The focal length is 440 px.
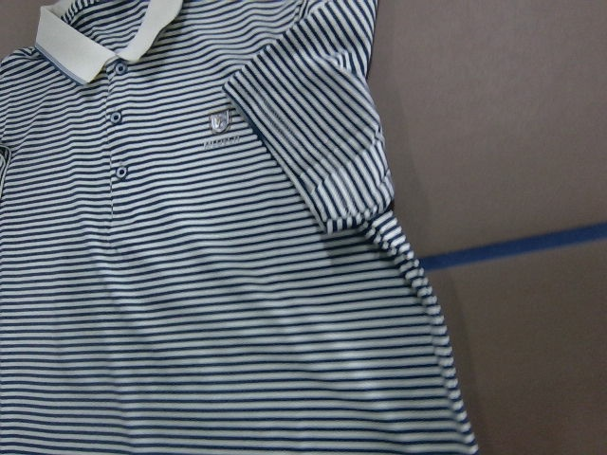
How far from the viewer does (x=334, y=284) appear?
0.982 ft

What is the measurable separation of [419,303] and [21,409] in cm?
33.9

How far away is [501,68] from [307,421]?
0.872 feet

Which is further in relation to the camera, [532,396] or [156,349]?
[156,349]

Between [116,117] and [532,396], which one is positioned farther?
[116,117]

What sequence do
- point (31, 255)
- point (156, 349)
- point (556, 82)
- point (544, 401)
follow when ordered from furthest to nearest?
point (31, 255) > point (156, 349) > point (556, 82) > point (544, 401)

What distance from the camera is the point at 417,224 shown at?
0.957 ft

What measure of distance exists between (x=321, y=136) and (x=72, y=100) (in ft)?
0.836

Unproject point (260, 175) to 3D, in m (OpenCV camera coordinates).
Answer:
(-0.034, -0.038, 0.334)

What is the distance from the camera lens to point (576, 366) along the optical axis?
0.247 meters

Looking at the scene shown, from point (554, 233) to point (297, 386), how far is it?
7.41 inches

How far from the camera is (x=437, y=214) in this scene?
0.288 meters

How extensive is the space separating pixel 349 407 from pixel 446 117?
203 mm

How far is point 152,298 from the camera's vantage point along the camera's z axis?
342mm

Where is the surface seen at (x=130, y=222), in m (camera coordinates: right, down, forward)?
(-0.143, -0.003, 0.361)

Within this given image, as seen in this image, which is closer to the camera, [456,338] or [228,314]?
[456,338]

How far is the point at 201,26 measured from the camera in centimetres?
37.6

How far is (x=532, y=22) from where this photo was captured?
290 mm

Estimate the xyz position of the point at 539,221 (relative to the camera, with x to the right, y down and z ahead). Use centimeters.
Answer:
(14.3, -0.3, 26.7)

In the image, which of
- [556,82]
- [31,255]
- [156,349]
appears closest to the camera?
[556,82]

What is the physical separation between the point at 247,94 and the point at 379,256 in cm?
16.4

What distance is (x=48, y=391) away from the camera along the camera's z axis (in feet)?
1.177

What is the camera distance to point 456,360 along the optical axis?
26.9cm
